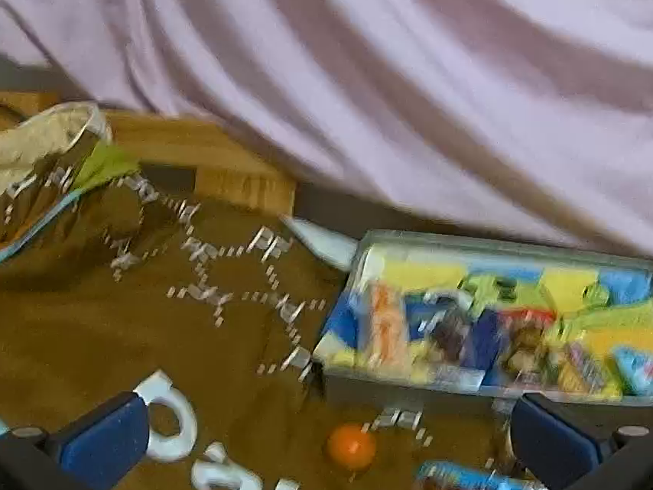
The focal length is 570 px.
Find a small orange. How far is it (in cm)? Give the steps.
Pixel: (353, 449)
Opposite edges: (329, 436), (374, 458)
Span in the image = sqrt((374 - 329)**2 + (458 - 436)**2) = 50 px
Real span ~ 3.3 cm
Depth = focal length * real span / span in the image = 570 * 3.3 / 50 = 37.6 cm
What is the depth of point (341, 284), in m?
0.575
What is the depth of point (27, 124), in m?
0.529
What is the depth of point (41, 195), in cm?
42.6
